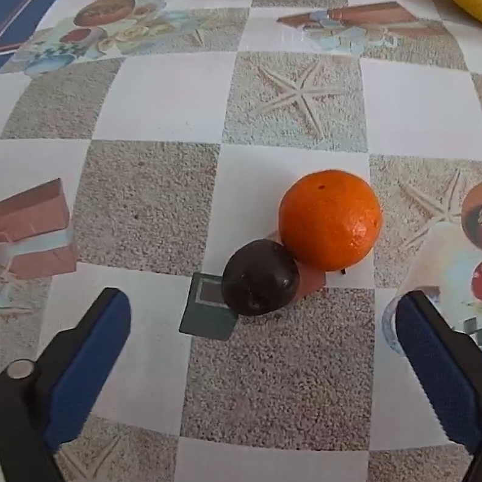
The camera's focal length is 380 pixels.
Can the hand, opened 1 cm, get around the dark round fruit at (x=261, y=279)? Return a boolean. false
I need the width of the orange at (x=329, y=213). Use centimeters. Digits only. 3.5
